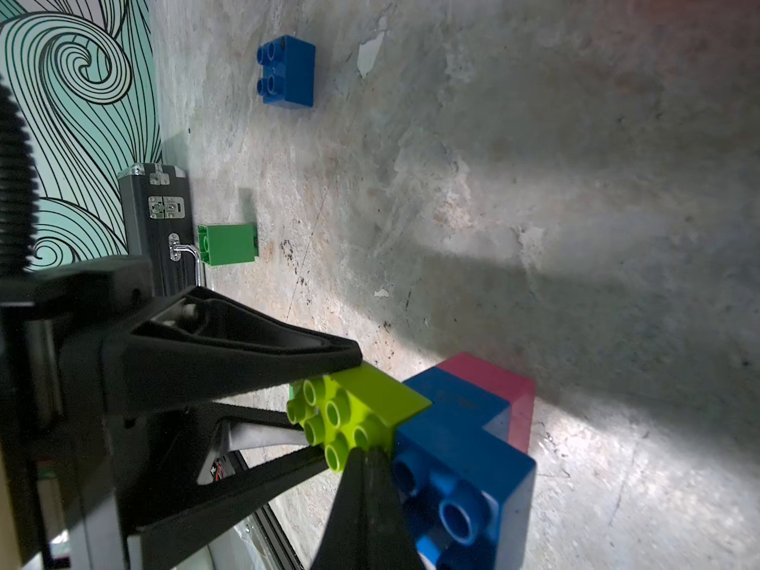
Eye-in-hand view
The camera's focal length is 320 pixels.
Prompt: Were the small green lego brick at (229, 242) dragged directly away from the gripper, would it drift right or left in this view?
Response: left

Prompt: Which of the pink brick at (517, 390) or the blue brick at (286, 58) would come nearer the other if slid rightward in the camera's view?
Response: the blue brick

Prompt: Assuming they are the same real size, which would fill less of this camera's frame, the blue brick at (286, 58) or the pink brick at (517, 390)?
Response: the blue brick

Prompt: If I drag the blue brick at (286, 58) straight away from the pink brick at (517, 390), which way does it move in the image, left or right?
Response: left

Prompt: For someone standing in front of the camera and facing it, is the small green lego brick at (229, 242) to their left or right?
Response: right

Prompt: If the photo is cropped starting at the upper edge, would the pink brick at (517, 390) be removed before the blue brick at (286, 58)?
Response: no

